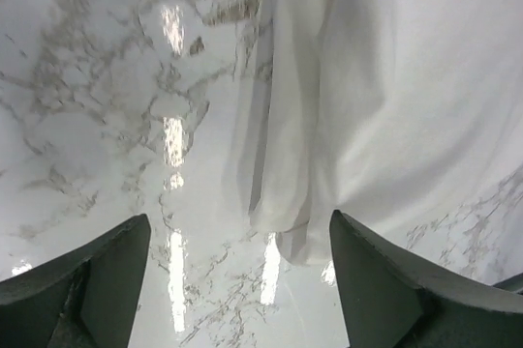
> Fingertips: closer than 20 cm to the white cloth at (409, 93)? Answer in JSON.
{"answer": true}
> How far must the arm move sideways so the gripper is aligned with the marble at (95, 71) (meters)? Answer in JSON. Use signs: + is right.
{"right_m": -0.055}
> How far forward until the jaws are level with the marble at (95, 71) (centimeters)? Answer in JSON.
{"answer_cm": 4.3}
